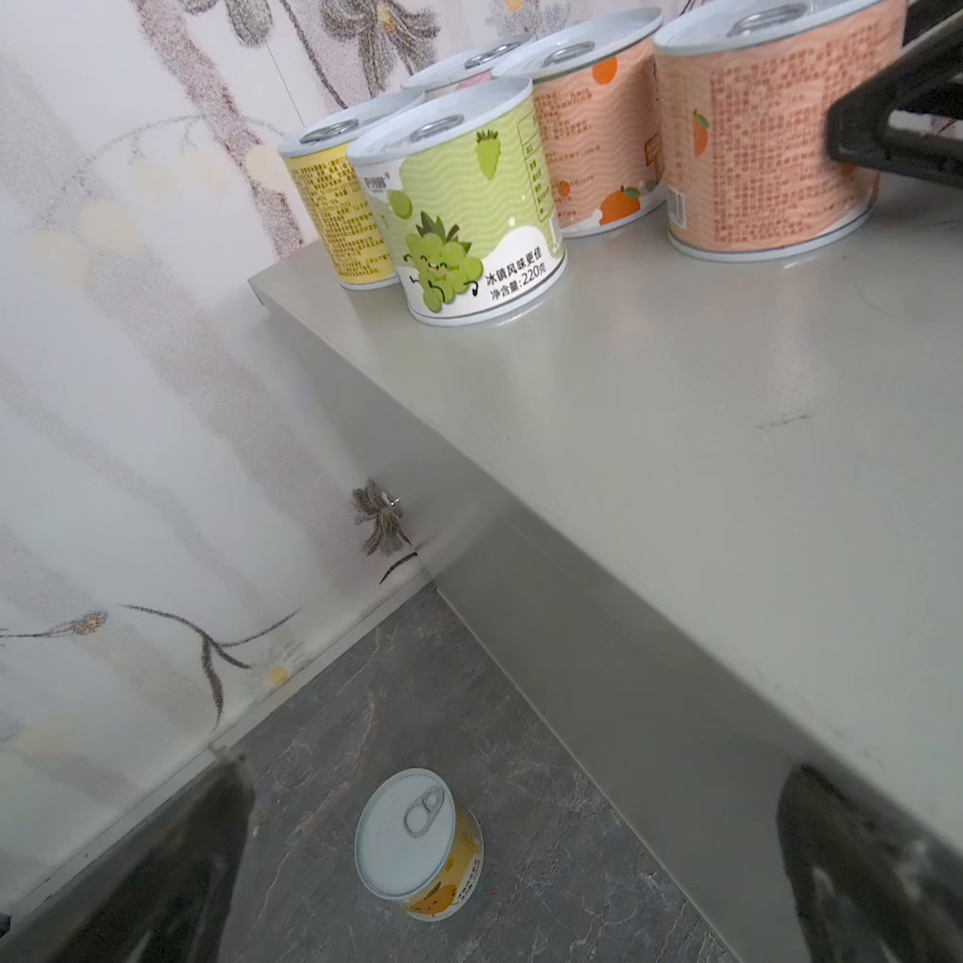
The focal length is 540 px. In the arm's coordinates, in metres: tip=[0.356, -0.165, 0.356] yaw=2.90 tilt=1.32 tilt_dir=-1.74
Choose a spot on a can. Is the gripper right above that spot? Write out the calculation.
Can: pixel (416, 834)
Spot straight below the gripper: (507, 786)
Offset right in the image ≈ -0.149 m
Offset up in the image ≈ 0.088 m (as if seen from straight overhead; perspective puts the point's pixel below the landing spot)
Image right, in the arm's axes = (cos(yaw), sin(yaw)) = (cos(2.90), sin(2.90)) = (-0.971, 0.239)
Image up, in the arm's axes = (-sin(yaw), cos(yaw)) = (-0.239, -0.971)
Move = offset right · image right + offset up · image up = -0.149 · (-0.971, 0.239) + 0.088 · (-0.239, -0.971) = (0.124, -0.121) m
New position = tip + move = (0.356, -0.165) + (0.124, -0.121) = (0.480, -0.286) m
Length of the move = √(0.124² + (-0.121)²) = 0.173 m
Lined up (within 0.02 m)? 0.173 ≥ 0.02, so no
